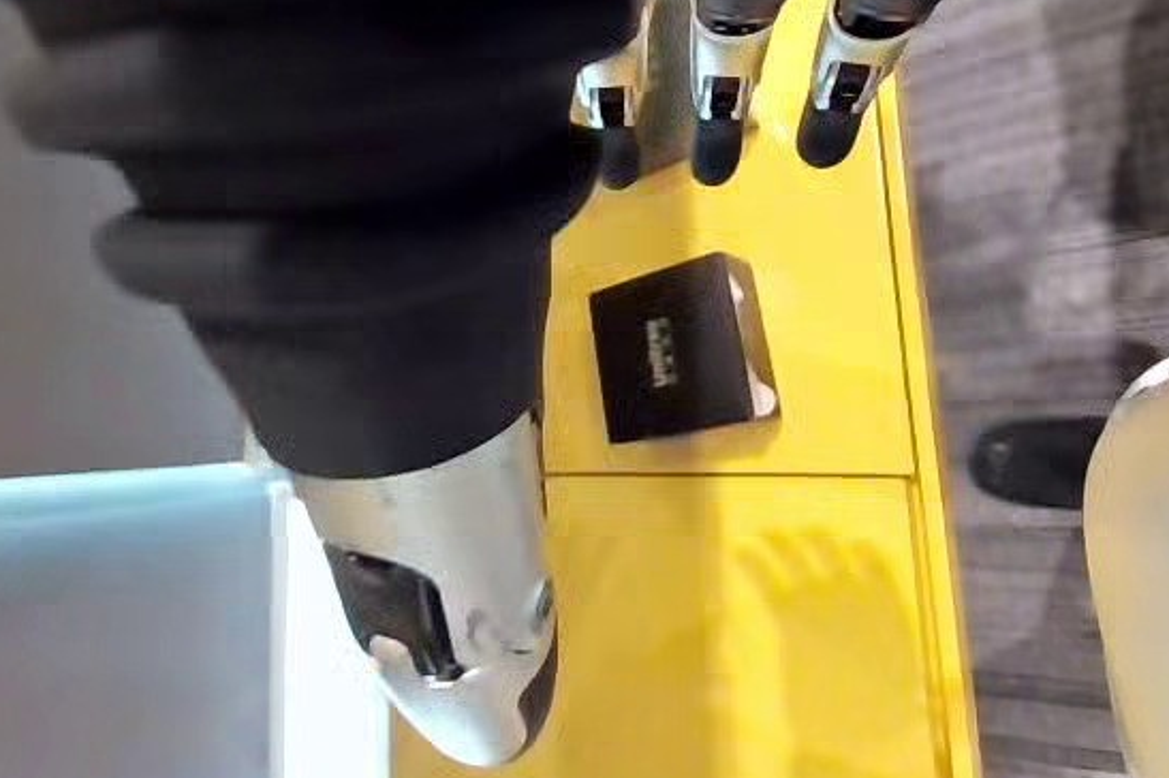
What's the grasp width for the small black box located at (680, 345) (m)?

around 0.112m

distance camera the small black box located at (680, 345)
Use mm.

around 417mm

